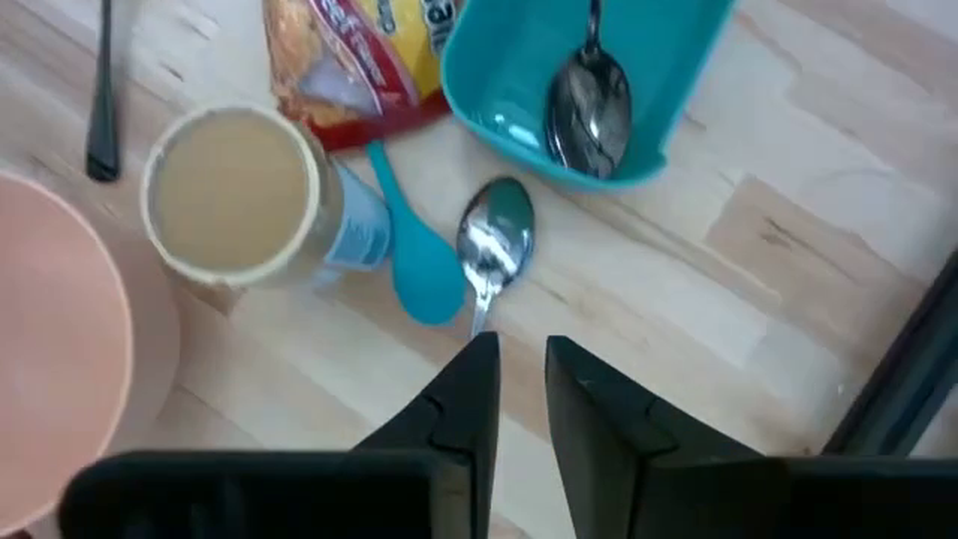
The gap between the jaw tips and the blue plastic spoon seen at (427, 268) is about 152 millimetres.
Along the gripper's pointing direction, the teal bin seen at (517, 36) lies ahead of the fingertips by 190 millimetres.
Along where the gripper points, the separation between its tips and the ramen packet is 152 millimetres.
Measured sideways from the fingers, the position of the thin dark utensil handle seen at (101, 135) is 221 millimetres to the left.
